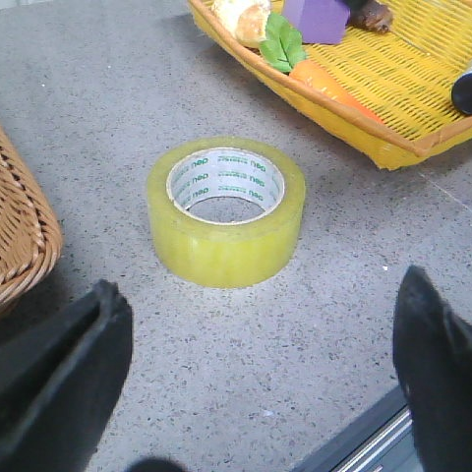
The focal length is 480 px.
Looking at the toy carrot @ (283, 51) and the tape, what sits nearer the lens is the tape.
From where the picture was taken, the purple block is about 56cm away.
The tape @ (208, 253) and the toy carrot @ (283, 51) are 27cm apart.
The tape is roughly 10cm across.
